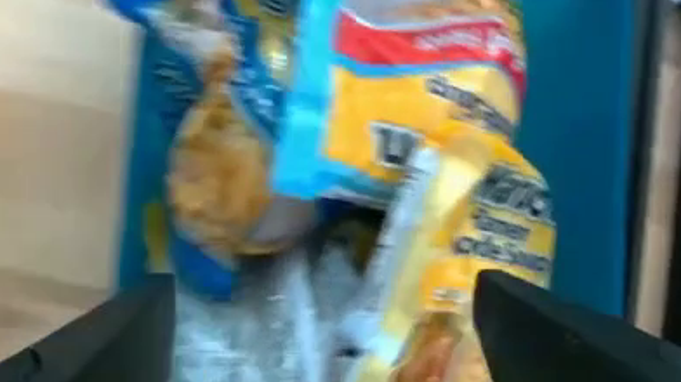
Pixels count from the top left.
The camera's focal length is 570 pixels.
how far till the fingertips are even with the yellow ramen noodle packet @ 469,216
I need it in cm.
6.5cm

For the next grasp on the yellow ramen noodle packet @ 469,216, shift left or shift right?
right

